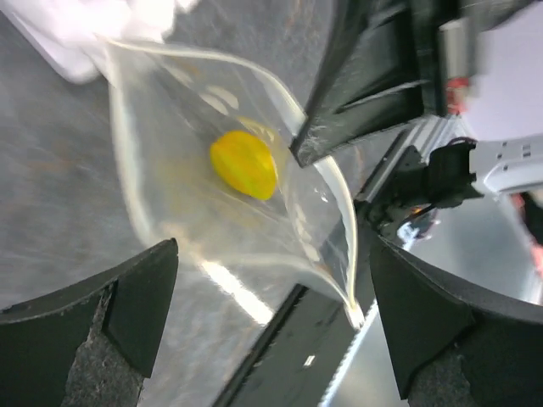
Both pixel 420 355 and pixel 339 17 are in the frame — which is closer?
pixel 420 355

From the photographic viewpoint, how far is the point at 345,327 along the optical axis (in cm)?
48.9

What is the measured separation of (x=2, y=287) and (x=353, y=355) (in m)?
0.43

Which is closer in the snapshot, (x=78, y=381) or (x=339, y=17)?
(x=78, y=381)

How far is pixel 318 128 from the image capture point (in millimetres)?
188

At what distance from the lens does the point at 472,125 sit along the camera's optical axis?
0.76 metres

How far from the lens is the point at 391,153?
0.61 metres

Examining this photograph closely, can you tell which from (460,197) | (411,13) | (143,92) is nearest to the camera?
(411,13)

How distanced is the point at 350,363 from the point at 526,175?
347mm

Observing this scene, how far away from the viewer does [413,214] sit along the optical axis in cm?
60.4

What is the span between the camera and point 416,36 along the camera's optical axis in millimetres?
159

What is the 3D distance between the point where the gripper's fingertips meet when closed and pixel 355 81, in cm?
9.9

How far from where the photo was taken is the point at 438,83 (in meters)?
0.17

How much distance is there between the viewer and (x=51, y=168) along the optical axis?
0.33m

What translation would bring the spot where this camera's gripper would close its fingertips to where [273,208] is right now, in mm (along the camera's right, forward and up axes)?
(-2, 308, 14)

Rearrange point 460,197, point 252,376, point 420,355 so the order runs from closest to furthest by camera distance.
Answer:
1. point 420,355
2. point 252,376
3. point 460,197

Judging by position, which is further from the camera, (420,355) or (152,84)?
(152,84)

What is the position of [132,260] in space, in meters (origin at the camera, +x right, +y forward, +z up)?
(-0.050, 0.115, -0.019)

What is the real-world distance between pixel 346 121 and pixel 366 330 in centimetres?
41.3

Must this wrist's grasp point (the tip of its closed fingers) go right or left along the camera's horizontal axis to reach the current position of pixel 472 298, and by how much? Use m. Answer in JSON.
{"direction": "right", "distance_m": 0.050}

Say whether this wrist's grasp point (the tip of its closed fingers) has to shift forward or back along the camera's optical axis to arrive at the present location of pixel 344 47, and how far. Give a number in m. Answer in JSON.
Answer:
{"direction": "forward", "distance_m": 0.019}

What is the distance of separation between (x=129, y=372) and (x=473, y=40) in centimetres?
19.7

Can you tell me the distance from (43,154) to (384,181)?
1.589ft

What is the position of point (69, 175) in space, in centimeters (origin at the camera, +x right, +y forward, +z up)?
(-21.1, 33.7, 3.0)

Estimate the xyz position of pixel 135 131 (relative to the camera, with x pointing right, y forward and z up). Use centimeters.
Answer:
(-15.9, 37.2, 8.2)

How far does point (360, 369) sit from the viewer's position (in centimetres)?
49.3

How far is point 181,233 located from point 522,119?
2.378 feet
